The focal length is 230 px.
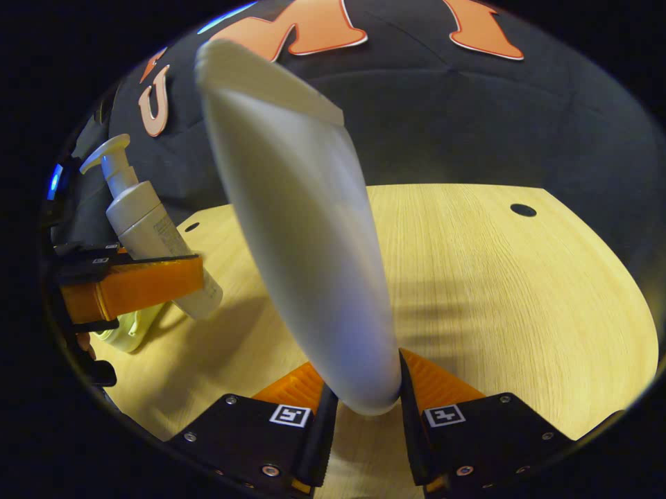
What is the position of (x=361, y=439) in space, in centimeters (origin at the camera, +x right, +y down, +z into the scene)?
(1.5, 15.4, 10.8)

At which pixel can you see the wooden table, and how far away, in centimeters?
(509, 292), 18.8 centimeters

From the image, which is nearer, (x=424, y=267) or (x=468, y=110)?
(x=424, y=267)

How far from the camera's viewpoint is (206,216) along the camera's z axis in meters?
0.637

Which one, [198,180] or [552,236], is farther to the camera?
[198,180]

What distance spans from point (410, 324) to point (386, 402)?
0.370ft

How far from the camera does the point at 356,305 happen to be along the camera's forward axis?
0.073m

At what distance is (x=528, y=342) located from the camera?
0.134 m

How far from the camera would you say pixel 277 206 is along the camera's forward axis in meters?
0.058

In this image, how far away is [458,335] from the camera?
6.58 inches

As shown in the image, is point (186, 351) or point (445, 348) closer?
point (445, 348)

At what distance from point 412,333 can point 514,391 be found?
4.56 inches

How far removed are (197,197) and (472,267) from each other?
81.3cm

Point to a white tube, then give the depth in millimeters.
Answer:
(308, 243), 63 millimeters

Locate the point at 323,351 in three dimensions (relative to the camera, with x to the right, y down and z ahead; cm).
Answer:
(-0.4, 4.1, 7.5)

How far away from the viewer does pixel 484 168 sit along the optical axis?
435mm

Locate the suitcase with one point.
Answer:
[123,335]

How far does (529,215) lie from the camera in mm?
296

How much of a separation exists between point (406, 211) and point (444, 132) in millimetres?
256

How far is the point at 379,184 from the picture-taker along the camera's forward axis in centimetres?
53.0
